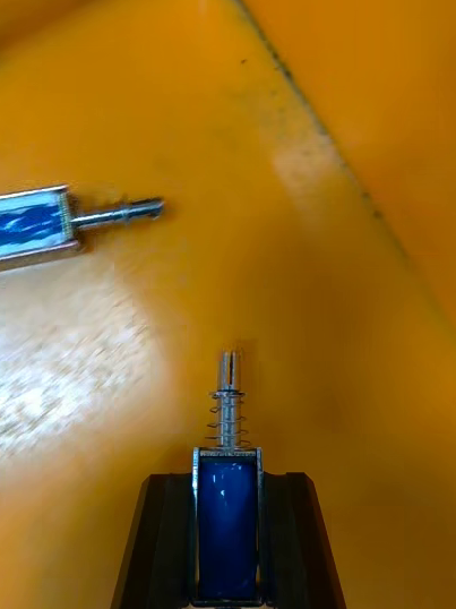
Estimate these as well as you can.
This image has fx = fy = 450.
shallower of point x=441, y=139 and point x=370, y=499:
point x=441, y=139
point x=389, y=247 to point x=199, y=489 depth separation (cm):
3.2
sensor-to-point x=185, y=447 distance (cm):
12.2
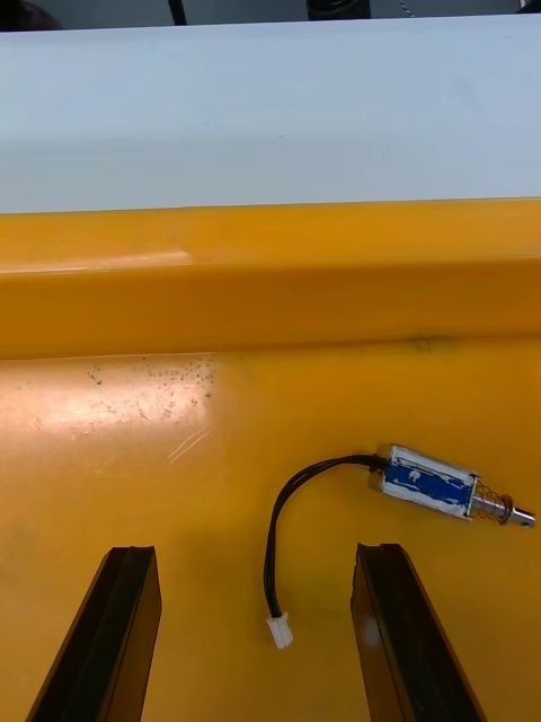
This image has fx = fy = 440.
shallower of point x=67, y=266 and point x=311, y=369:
point x=67, y=266
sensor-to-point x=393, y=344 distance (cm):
16.0
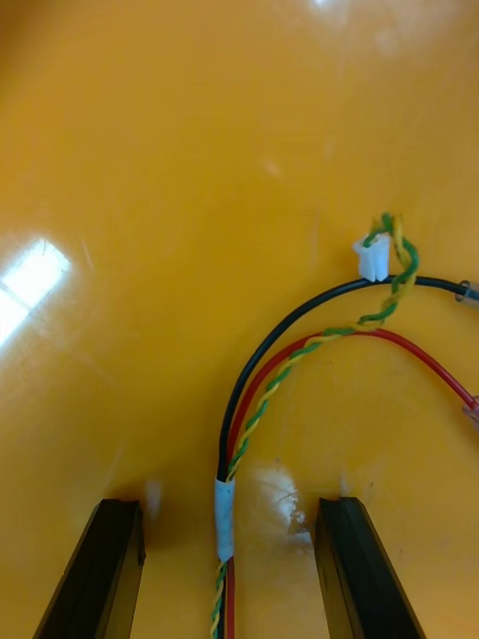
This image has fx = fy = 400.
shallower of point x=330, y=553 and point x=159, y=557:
point x=330, y=553
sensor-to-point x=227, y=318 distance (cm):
8.7
